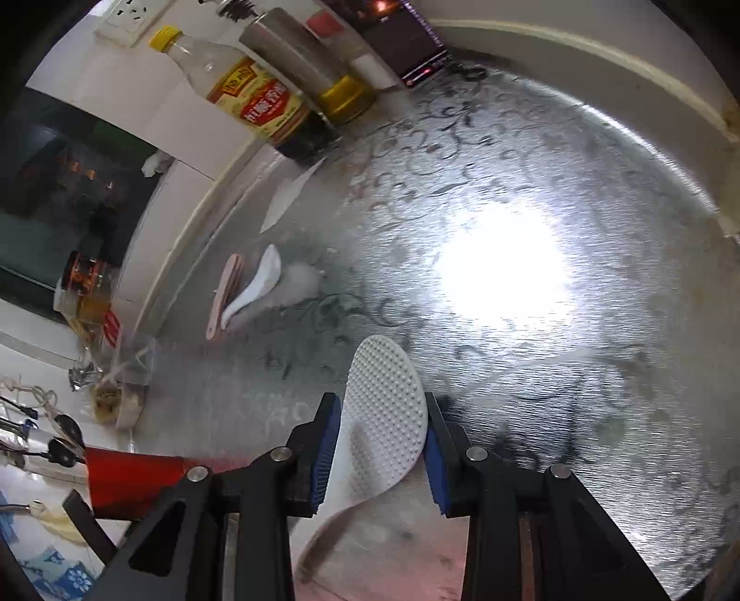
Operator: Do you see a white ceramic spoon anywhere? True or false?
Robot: True
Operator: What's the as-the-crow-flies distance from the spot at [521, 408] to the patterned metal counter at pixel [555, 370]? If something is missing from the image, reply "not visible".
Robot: 0.022 metres
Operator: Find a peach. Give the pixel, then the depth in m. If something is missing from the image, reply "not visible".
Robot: not visible
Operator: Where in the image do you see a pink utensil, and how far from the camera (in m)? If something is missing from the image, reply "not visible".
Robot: [224, 296], 0.285 metres
